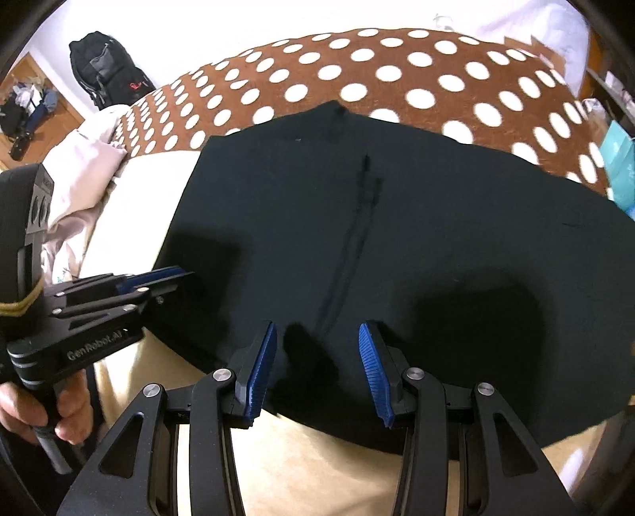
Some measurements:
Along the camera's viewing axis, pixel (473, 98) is 14.7 cm out.
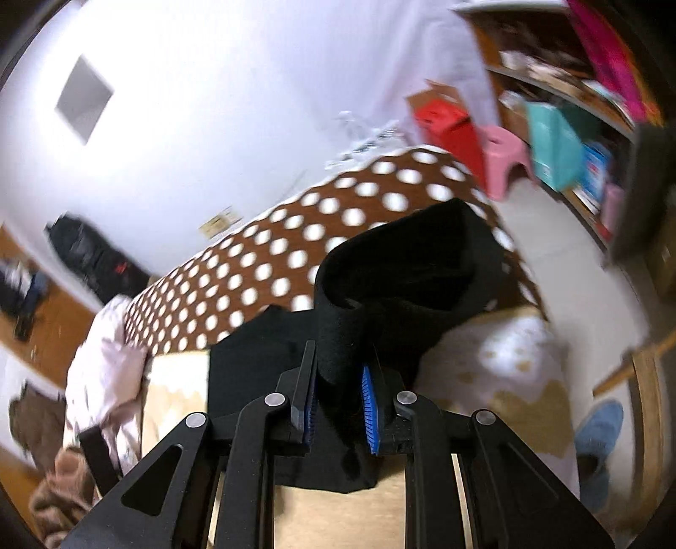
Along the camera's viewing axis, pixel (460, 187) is 29.2 cm out.
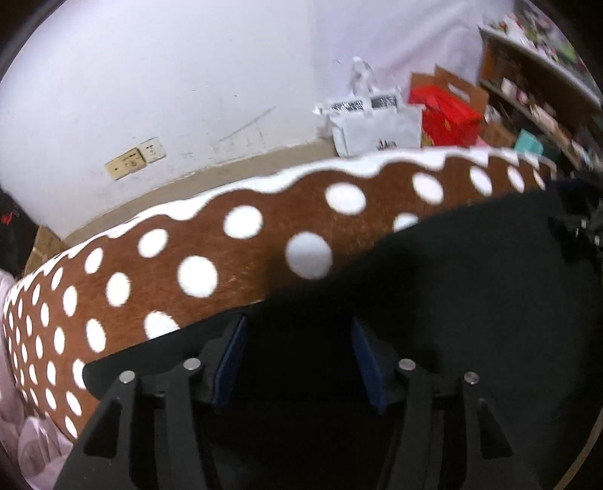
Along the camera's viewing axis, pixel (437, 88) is 52.9 cm out.
